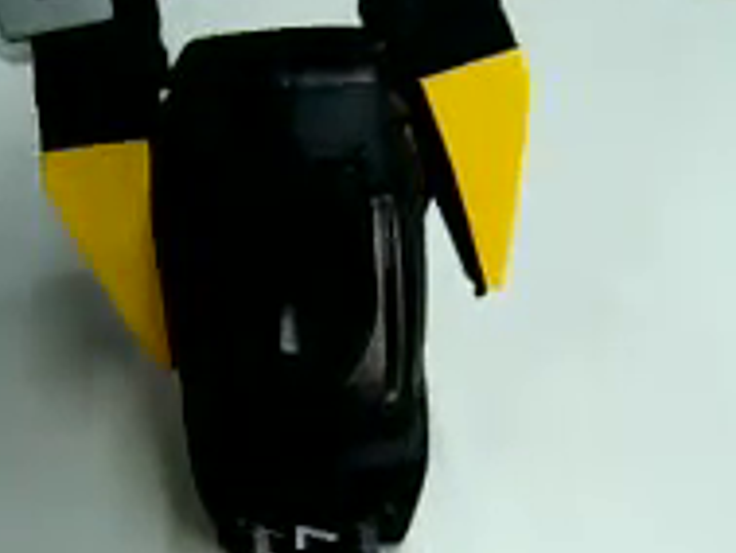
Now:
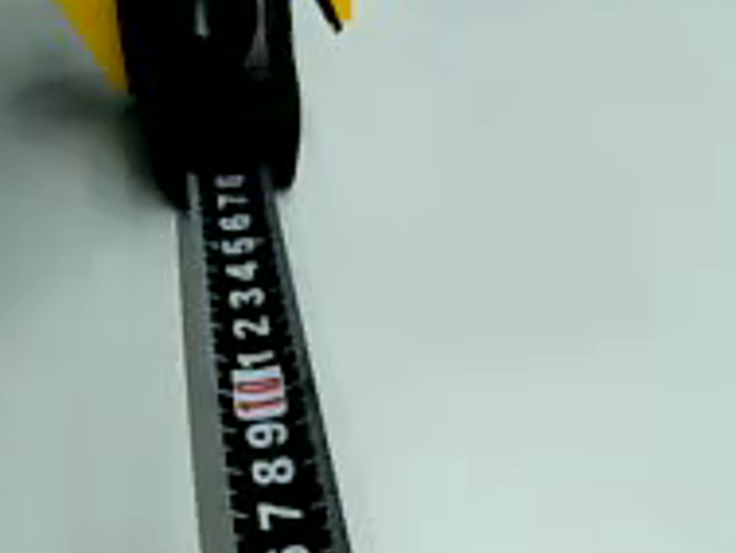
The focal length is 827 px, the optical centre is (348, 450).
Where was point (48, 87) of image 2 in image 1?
[83, 294]
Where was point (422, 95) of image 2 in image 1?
[568, 363]
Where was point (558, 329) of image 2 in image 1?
out of view
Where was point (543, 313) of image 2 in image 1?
out of view
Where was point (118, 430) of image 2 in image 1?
out of view
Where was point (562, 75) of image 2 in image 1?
out of view
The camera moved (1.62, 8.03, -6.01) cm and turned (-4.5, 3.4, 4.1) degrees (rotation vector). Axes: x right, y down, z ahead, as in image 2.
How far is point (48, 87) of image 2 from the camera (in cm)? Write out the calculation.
Match in image 1: (83, 294)
Lens distortion: too large to triangulate
Estimated depth ≈ 27.5 cm
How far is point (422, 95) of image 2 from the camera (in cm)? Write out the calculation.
Match in image 1: (568, 363)
Lens distortion: too large to triangulate
Estimated depth ≈ 26.4 cm
